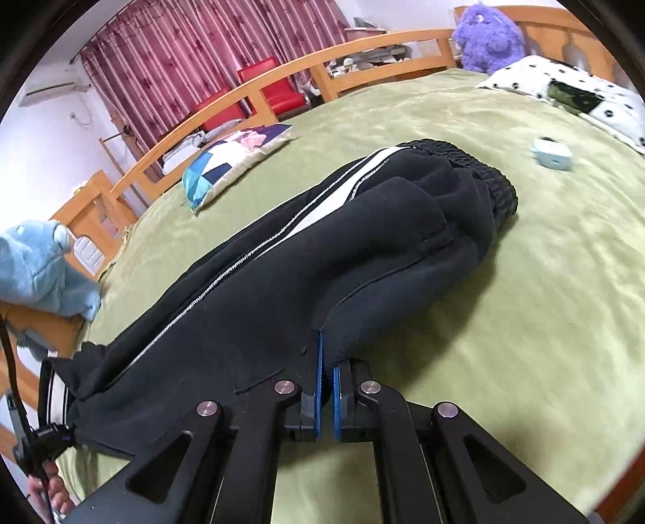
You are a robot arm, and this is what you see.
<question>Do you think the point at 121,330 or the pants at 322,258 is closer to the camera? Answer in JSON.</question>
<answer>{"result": "pants at 322,258"}</answer>
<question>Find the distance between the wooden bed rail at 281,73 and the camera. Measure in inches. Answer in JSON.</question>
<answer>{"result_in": 29.2}</answer>
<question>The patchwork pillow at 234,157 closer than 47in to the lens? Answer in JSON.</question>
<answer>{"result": true}</answer>
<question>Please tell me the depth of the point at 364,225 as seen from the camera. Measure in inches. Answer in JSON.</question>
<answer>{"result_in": 5.4}</answer>
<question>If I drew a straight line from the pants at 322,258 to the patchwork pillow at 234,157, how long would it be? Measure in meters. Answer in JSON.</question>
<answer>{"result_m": 0.584}</answer>
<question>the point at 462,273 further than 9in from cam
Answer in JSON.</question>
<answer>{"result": false}</answer>
